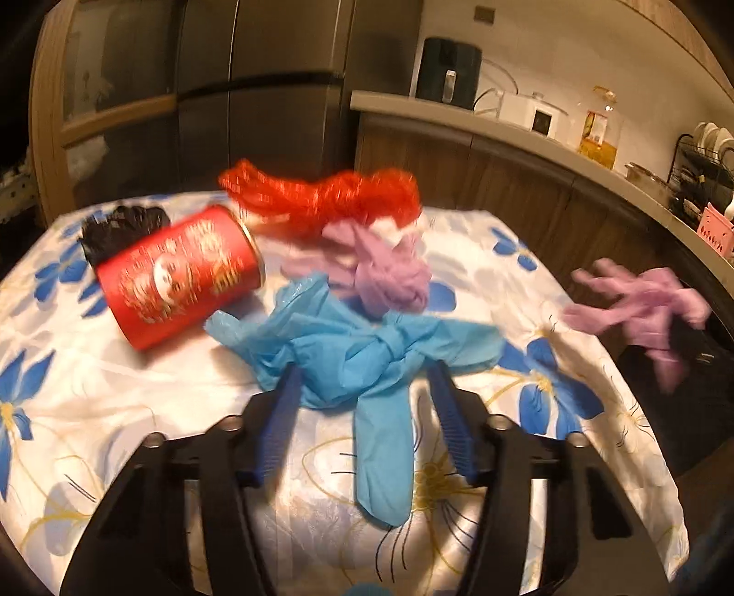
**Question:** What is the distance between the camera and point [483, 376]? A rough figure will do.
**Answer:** Depth: 0.15 meters.

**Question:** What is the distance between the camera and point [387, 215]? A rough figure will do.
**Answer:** Depth: 0.20 meters.

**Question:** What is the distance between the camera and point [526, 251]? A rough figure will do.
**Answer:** Depth: 0.33 meters.

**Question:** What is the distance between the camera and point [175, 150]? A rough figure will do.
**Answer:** Depth: 0.84 meters.

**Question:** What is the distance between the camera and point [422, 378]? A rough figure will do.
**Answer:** Depth: 0.14 meters.

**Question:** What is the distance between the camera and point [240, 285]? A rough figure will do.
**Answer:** Depth: 0.14 meters.

